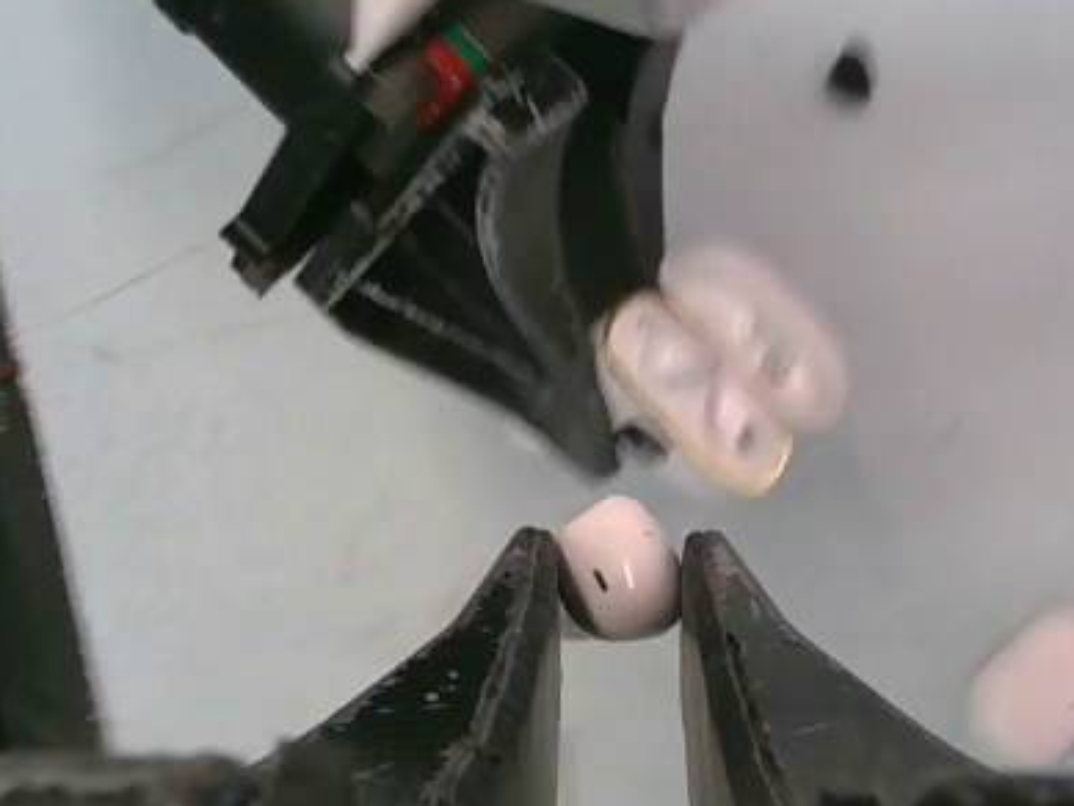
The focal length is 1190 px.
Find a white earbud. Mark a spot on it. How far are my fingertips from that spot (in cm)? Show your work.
Where the fingertips would meet: pixel (619, 556), depth: about 14.9 cm
White earbud: pixel (619, 583), depth: about 13.8 cm
Forward = object depth - fingertip depth = 13.8 - 14.9 = -1.1 cm
Right of the fingertips: about 0.0 cm
Down from the fingertips: about 0.2 cm
Straight-line distance = sqrt(forward^2 + right^2 + down^2) = sqrt((-1.1)^2 + 0.0^2 + 0.2^2) = 1.1 cm
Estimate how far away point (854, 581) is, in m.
0.43
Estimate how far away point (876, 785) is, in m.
0.07
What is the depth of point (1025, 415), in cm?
48.1
